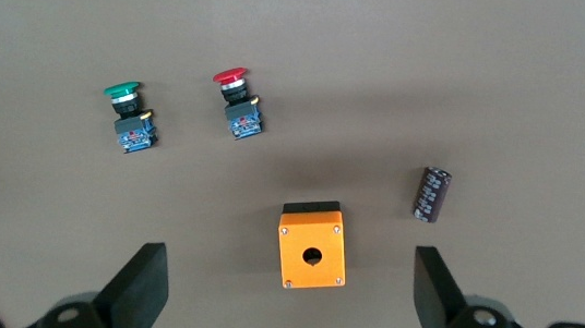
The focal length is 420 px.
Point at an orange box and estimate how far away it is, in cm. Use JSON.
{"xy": [311, 227], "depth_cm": 47.4}
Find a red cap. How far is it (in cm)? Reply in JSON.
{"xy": [234, 74], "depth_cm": 47.2}
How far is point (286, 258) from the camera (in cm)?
47.9
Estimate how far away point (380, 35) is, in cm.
49.4
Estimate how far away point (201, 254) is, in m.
0.544
